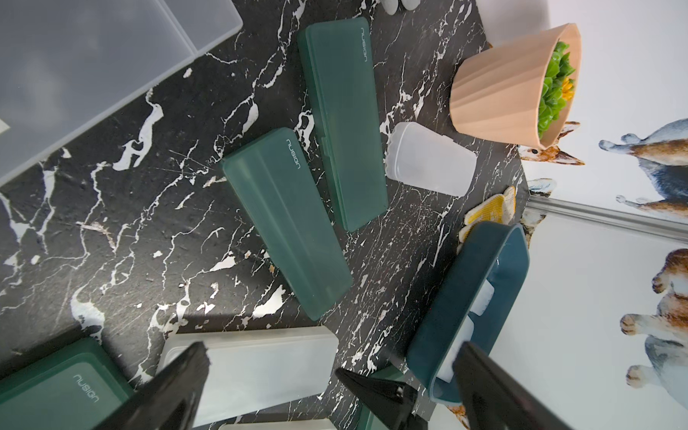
Input: closer to camera: point (625, 293) or point (294, 12)? Reply in plain English.
Output: From the camera's viewpoint, the closer of point (625, 293) and point (294, 12) is point (294, 12).
Input: Can you tell how far point (294, 274) is from the camera? Answer in inches. Reply in plain English.
Output: Along the camera's viewing axis, point (294, 274) is 10.4 inches out.
Input: Where along the depth axis is point (200, 156), counting from the camera? Answer in inches. Reply in plain English.
Output: The camera's distance to point (200, 156) comes out to 8.0 inches.
